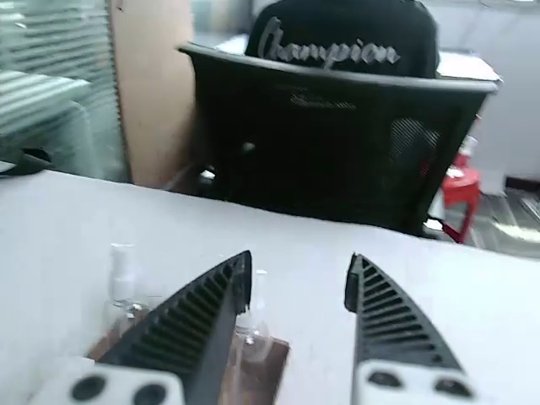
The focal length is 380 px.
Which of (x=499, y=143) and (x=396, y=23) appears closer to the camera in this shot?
(x=396, y=23)

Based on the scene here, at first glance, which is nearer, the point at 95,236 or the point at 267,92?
the point at 95,236

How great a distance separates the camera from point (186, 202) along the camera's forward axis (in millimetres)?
559

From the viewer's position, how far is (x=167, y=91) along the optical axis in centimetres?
128.8

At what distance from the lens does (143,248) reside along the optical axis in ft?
1.56

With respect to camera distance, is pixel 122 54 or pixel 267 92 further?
pixel 122 54

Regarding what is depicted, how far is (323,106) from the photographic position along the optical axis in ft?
1.96

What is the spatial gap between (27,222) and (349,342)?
440mm

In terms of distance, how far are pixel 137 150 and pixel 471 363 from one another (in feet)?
3.54

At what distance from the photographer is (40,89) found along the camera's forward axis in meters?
0.86

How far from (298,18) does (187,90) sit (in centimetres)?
72.6

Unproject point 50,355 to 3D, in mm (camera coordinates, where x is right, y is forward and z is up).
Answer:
(-211, 352, -141)

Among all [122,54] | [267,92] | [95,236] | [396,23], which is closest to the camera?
[95,236]

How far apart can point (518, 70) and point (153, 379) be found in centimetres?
218.8

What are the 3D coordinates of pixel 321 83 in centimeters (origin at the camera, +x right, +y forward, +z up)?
(6.5, 56.9, 17.9)

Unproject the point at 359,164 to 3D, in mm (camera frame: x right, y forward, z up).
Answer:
(135, 632, 63)

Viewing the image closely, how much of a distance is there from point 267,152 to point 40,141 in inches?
22.52

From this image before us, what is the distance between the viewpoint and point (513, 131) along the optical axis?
1940 mm

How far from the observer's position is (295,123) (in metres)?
0.64

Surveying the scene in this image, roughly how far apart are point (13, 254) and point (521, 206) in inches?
84.30

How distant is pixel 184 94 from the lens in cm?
140.0

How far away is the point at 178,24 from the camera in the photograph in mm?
1272

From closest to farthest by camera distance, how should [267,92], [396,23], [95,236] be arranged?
[95,236], [267,92], [396,23]
